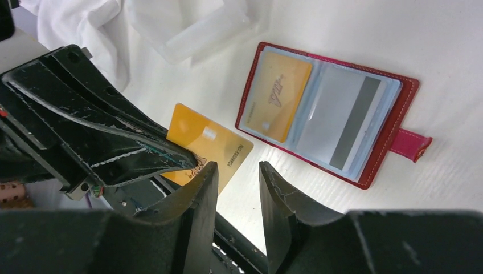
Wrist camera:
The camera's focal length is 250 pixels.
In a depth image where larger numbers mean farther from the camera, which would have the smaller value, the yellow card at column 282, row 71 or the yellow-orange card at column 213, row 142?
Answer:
the yellow-orange card
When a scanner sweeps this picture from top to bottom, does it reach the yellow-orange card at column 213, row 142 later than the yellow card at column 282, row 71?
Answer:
yes
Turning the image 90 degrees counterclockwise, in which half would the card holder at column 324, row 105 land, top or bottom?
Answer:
top
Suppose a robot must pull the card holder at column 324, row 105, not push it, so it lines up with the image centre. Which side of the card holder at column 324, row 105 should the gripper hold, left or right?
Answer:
left
